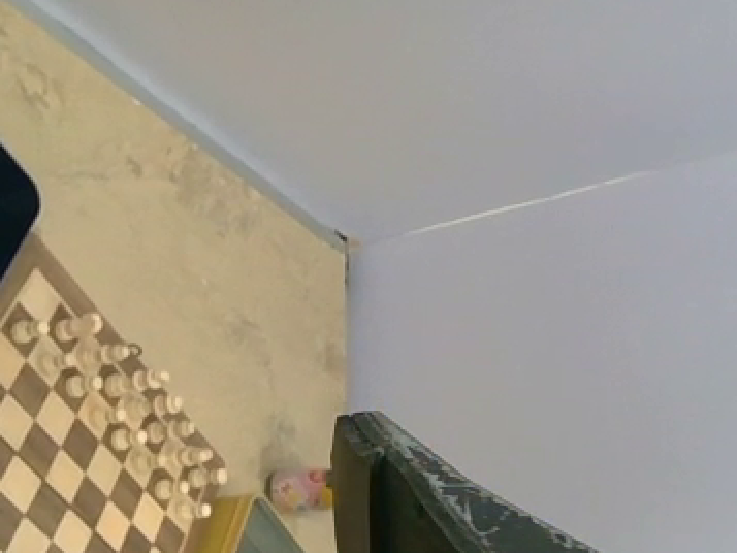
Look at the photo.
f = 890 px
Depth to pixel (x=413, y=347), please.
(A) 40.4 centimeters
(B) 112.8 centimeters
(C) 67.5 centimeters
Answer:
B
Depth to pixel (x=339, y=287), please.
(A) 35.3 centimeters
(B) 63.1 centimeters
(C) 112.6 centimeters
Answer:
C
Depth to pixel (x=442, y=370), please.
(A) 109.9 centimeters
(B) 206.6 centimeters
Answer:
A
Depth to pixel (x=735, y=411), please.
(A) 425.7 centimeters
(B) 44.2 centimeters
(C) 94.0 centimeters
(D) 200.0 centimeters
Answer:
C
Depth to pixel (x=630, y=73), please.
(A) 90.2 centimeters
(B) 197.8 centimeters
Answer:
A
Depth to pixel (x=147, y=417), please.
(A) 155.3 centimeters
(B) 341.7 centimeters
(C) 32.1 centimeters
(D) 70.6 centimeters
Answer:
D
